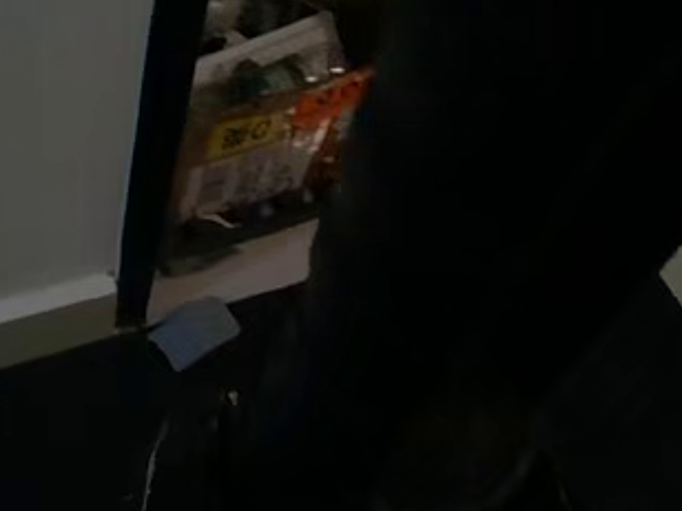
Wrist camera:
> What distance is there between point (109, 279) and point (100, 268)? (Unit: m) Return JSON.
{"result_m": 0.019}
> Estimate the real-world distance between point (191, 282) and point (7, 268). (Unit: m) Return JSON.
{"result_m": 0.203}
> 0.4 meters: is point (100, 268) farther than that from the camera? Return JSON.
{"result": true}
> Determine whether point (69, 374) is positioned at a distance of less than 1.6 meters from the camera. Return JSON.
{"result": true}
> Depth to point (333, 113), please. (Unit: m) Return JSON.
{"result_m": 0.837}
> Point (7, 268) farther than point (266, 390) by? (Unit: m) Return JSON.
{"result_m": 0.569}
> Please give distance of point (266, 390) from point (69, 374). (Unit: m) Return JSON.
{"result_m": 0.726}
